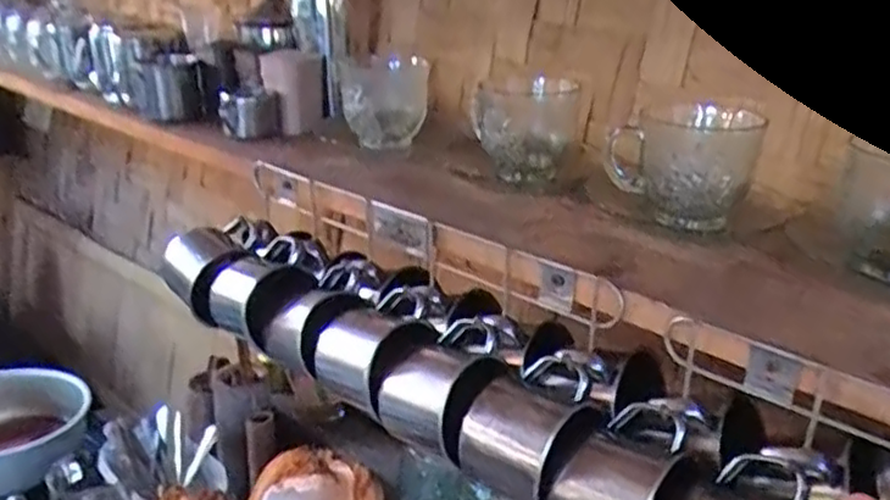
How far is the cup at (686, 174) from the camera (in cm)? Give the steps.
Opposite edges: (603, 163), (756, 163)
True span ≈ 10.3 cm
Span in pixels = 756 - 603 = 153 px
Focal length ≈ 740 px
Distance = focal length × true span / span in pixels = 740 × 10.3 / 153 = 49.8 cm
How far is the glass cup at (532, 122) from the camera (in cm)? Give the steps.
Opposite edges: (530, 73), (530, 184)
True span ≈ 9.0 cm
Span in pixels = 184 - 73 = 111 px
Distance = focal length × true span / span in pixels = 740 × 9.0 / 111 = 60.0 cm
